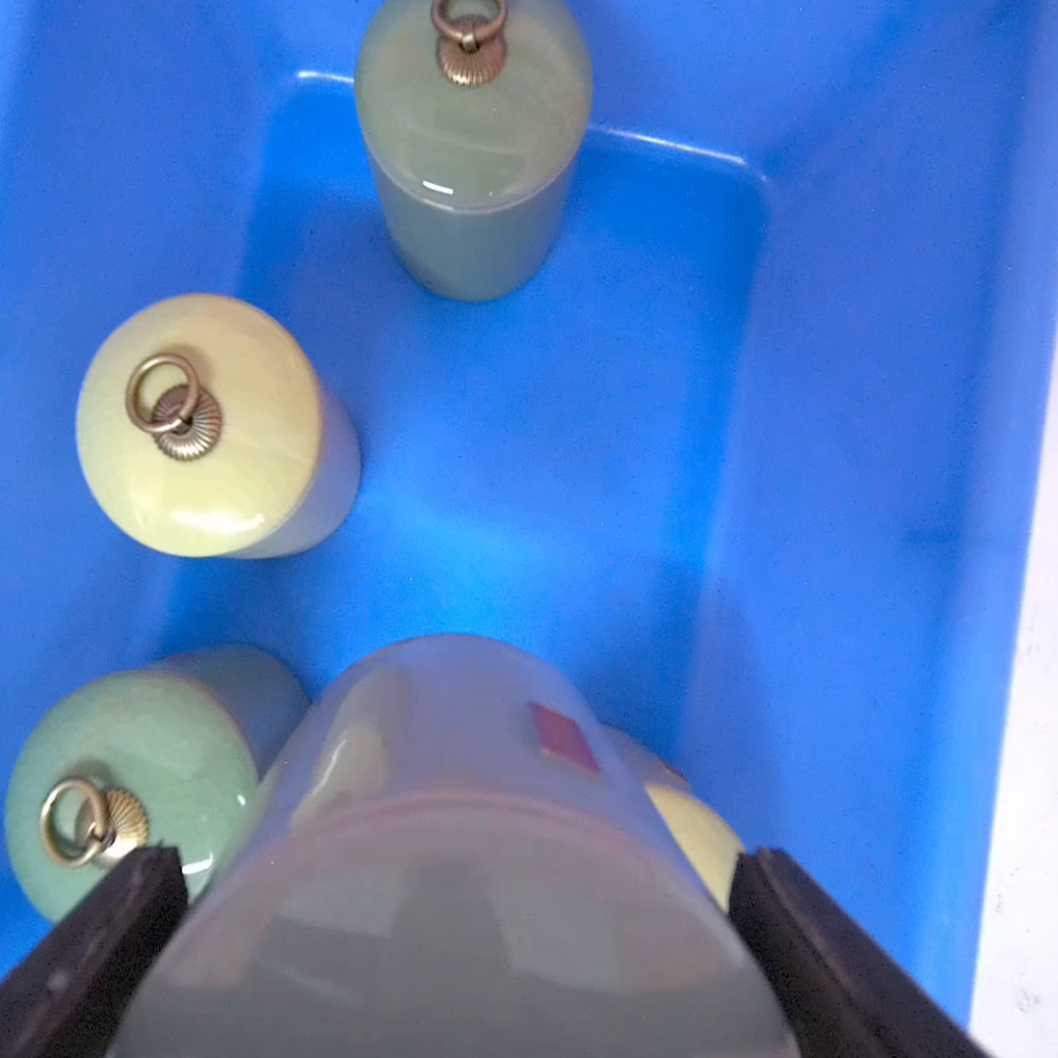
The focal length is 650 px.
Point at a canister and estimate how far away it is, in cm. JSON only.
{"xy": [472, 73], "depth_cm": 20.9}
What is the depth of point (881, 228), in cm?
21.7
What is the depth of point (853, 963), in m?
0.07
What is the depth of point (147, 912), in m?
0.08
